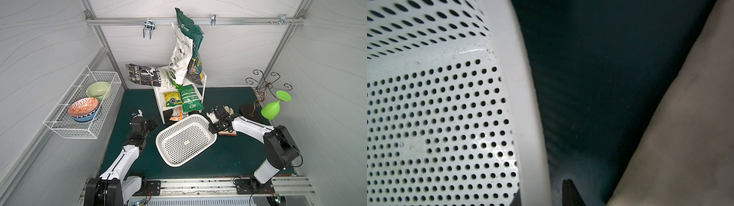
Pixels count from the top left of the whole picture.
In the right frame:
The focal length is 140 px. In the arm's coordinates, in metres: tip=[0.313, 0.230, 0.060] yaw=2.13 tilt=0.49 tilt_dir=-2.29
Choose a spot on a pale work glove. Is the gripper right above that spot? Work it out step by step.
Pale work glove: at (682, 139)
Spot straight below the gripper: (551, 163)
Gap right in the image ≈ 0.108 m
Gap up in the image ≈ 0.030 m
Image right, in the arm's axes = (cos(yaw), sin(yaw)) = (cos(2.13), sin(2.13)) = (-0.531, 0.848)
Image up, in the arm's axes = (-sin(yaw), cos(yaw)) = (-0.848, -0.531)
Move = gap right × image right + gap up × image up = 0.108 × (-0.531, 0.848) + 0.030 × (-0.848, -0.531) = (-0.083, 0.076) m
New position = tip + move = (0.313, 0.230) + (-0.083, 0.076) = (0.230, 0.306) m
Length of the move = √((-0.083)² + 0.076²) = 0.113 m
Lined up (within 0.02 m)? 0.113 ≥ 0.02, so no
